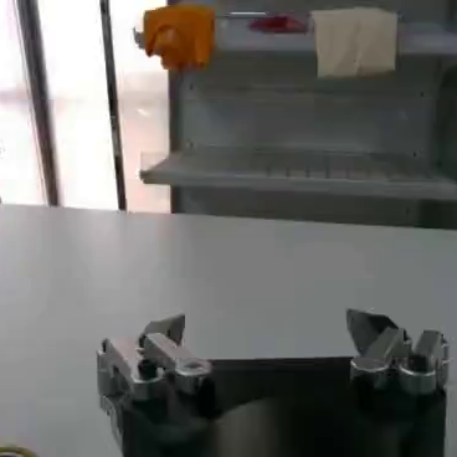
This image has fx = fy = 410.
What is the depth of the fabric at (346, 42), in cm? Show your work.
True size ≈ 19.7 cm
Opposite edges: (315, 45), (397, 38)
Size in pixels = sqrt((397 - 315)^2 + (45 - 38)^2) = 82 px
Depth = focal length * true size / size in pixels = 410 * 19.7 / 82 = 98.5 cm
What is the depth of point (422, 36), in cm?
100.2
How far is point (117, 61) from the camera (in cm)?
165.8
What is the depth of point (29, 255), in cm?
48.2
